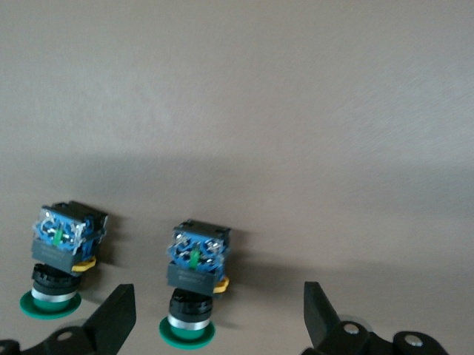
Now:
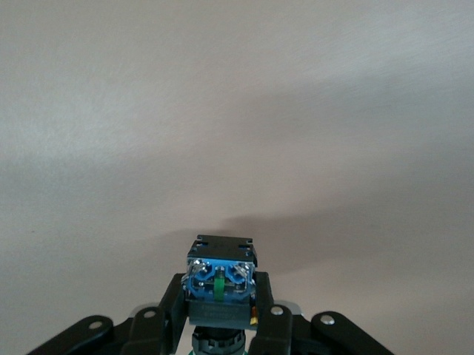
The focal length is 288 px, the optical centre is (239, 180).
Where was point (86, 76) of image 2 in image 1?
[41, 48]
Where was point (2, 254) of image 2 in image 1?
out of view
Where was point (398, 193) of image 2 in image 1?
[272, 217]
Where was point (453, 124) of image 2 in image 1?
[335, 166]
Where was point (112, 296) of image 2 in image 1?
[18, 231]
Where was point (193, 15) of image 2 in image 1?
[129, 19]
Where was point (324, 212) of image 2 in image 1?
[200, 214]
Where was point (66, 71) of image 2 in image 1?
[28, 40]
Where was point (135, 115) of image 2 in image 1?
[70, 87]
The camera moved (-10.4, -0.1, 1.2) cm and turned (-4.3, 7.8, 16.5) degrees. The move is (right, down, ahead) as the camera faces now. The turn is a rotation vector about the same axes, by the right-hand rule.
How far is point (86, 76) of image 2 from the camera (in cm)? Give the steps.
In image 1: (41, 48)
Lens distortion: small
Without the rotation = (41, 48) rotated by (4.3, -7.8, -16.5) degrees = (-70, 81)
Shift in x = -70 - 86 = -156 px
Pixels from centre = -70 - 239 = -309 px
Depth = (focal length * move right - pixels from centre * move ahead) / shift = (288 * (-10.4) - (-309) * 1.2) / (-156) = (-2995.2 - (-370.8)) / (-156) = -2624.4 / (-156) = 16.8 cm
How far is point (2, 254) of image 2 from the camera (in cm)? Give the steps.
In image 1: out of view, so can't triangulate
Depth: about 18.9 cm
